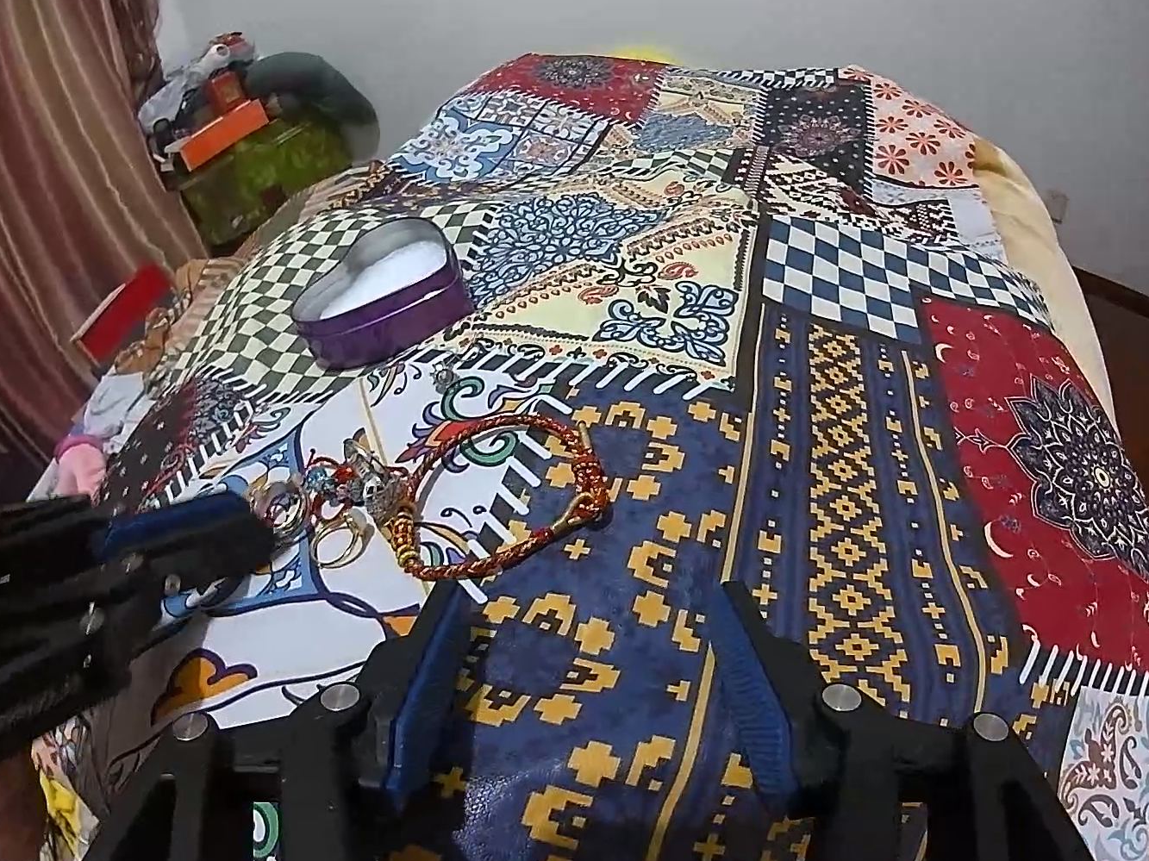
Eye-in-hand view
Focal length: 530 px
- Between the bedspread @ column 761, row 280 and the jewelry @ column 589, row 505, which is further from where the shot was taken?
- The bedspread
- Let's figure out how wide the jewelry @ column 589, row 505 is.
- 6.7 centimetres
